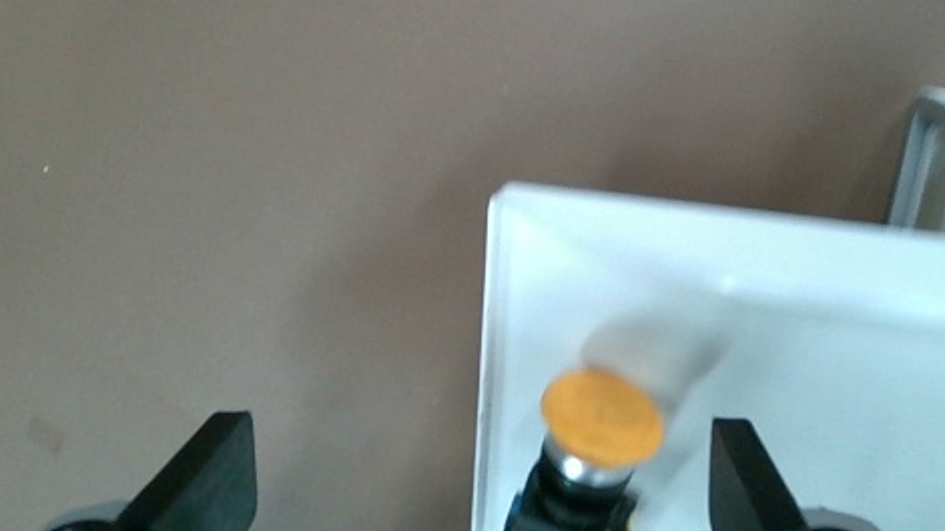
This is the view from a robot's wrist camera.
remaining end effector advance to the drawer near (797, 313)? Use centimetres. Roughly is fine. Digits only. 5
Gripper pointing at the drawer near (797, 313) with under 5 cm of offset from its axis? Reply YES or NO. NO.
Can you tell how far the button near (584, 473) is from the camera? Use centimetres. Roughly is fine. Digits only. 23
From the wrist camera view, is the button near (584, 473) on the gripper's left side? Reply YES or NO. NO.
In image space from the wrist cam, does the gripper go up or down toward the button near (584, 473)? down
